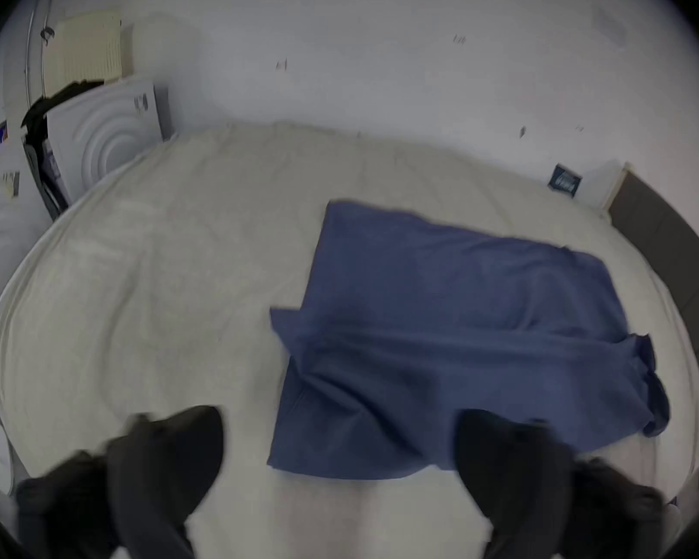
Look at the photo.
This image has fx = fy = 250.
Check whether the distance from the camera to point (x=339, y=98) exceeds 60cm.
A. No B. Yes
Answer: B
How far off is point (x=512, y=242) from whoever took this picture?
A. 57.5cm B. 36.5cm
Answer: B
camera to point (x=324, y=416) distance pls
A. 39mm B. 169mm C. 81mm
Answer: B
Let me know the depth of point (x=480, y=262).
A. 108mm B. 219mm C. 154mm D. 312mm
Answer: D
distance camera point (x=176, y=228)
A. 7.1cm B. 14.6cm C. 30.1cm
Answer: C
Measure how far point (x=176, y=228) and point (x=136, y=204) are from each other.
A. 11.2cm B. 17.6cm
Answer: B
